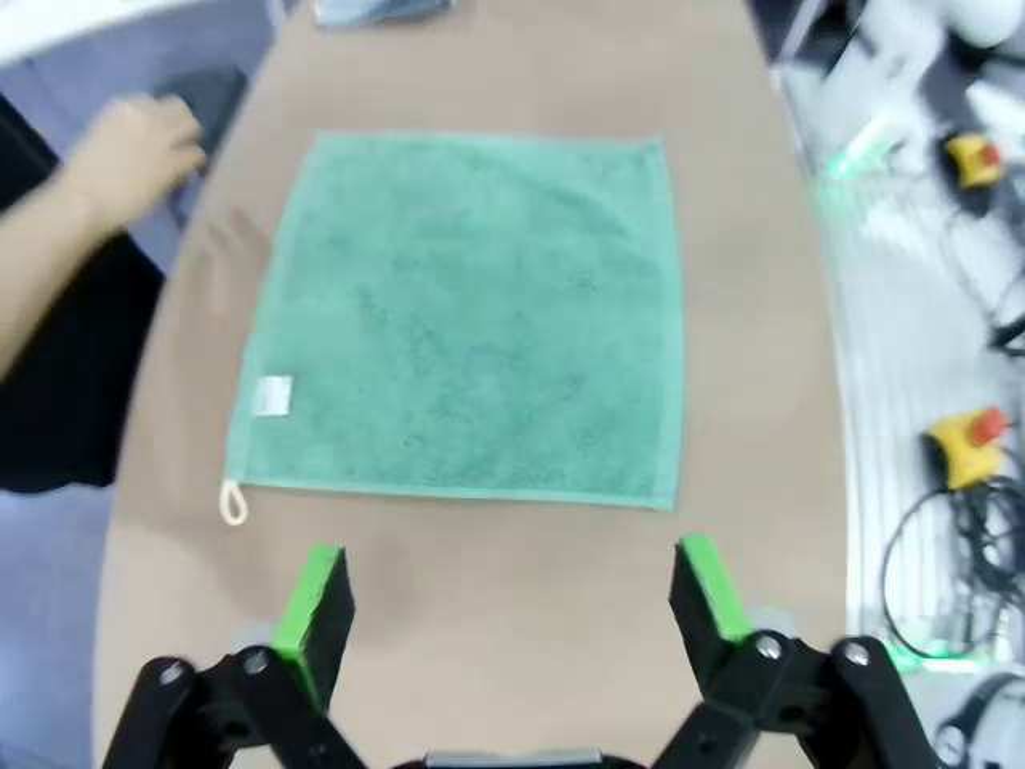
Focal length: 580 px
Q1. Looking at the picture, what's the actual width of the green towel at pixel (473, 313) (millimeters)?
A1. 352 mm

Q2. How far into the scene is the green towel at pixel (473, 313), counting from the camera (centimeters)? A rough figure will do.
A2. 45 cm

